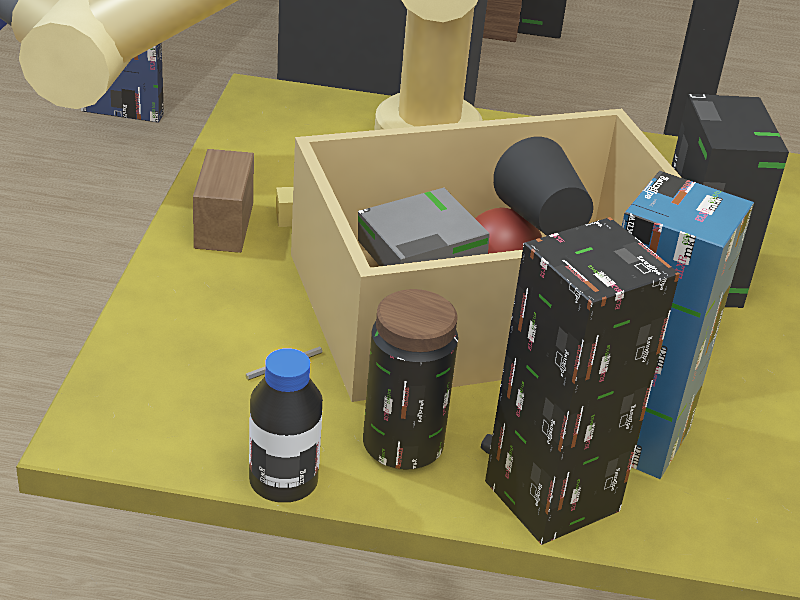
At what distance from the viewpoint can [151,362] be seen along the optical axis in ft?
3.448

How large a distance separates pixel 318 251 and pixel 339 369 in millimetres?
98

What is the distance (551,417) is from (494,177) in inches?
12.15

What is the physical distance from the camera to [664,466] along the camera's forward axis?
0.984 meters

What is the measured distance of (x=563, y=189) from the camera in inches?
41.69

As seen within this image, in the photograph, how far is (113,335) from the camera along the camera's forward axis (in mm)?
1074

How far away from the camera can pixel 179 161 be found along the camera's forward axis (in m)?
2.955

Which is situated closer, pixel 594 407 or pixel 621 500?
pixel 594 407

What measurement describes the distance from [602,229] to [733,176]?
10.59 inches

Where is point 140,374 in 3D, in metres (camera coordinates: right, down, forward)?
(-0.202, 0.058, 1.039)

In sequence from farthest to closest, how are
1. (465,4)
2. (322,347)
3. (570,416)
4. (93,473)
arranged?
(465,4) → (322,347) → (93,473) → (570,416)

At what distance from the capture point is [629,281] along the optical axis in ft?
2.691

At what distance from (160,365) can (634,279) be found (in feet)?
1.337

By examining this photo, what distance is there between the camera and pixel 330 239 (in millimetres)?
1035

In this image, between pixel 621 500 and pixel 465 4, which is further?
pixel 465 4

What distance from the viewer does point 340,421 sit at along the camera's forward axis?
101.3cm

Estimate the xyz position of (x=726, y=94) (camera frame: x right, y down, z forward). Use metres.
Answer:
(0.836, -0.526, 3.418)
